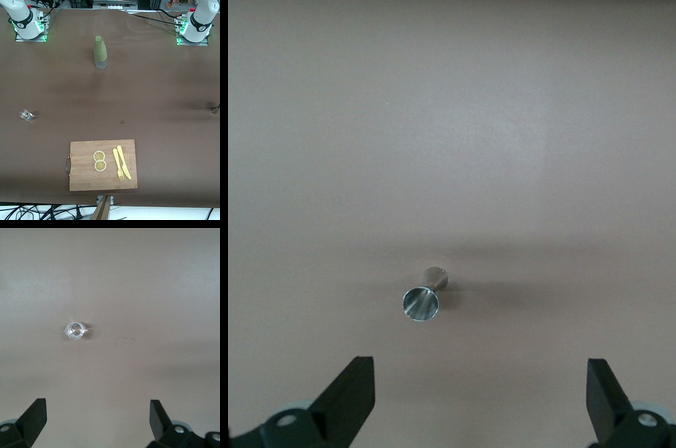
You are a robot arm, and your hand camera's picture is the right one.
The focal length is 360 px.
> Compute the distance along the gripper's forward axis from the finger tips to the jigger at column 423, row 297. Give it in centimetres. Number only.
31.9
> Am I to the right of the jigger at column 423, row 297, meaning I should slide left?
Yes
